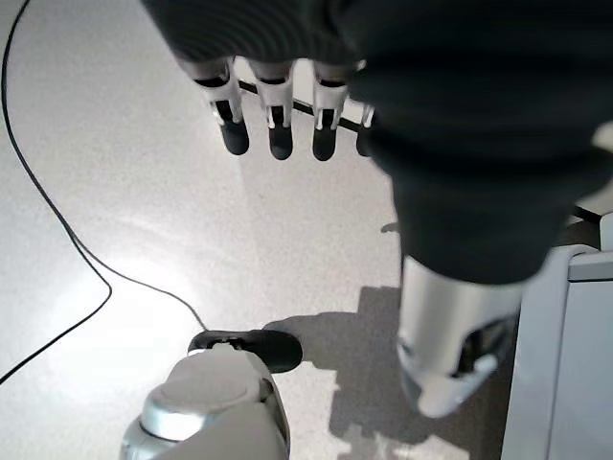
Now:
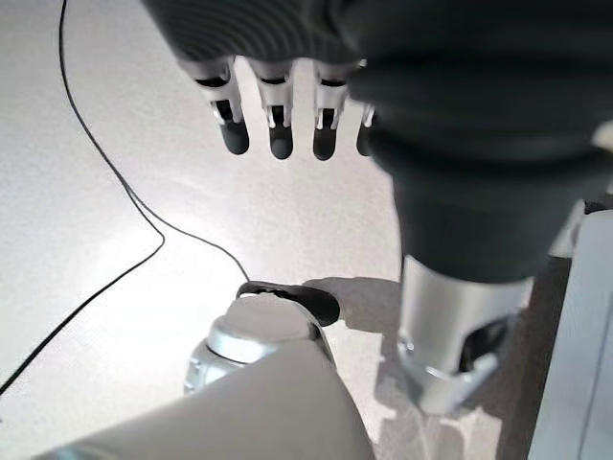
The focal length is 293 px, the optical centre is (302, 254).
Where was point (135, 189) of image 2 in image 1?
[78, 232]
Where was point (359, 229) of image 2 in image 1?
[321, 267]
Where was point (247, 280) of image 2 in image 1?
[202, 328]
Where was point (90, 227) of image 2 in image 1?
[26, 274]
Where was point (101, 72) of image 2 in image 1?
[45, 107]
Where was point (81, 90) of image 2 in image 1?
[23, 126]
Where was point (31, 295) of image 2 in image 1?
out of view
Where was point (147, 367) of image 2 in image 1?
[87, 431]
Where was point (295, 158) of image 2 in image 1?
[255, 196]
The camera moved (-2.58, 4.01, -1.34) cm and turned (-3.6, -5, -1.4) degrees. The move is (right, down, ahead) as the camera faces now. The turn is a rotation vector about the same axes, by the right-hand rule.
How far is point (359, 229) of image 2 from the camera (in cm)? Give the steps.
Same point in image 1: (321, 267)
Lens distortion: small
Corrected for the turn = (321, 267) rotated by (3.6, 5, 1.4) degrees = (347, 249)
Disparity in y = 249 - 229 = 20 px
Pixels from centre = 249 - 254 = -5 px
Depth = (focal length * move down - pixels from centre * move ahead) / disparity = (293 * 4.01 - (-5) * (-1.34)) / 20 = (1174.93 - 6.7) / 20 = 1168.23 / 20 = 58.4 cm
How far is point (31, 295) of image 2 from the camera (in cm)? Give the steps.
Same point in image 1: out of view, so can't triangulate
Depth ~ 54.5 cm
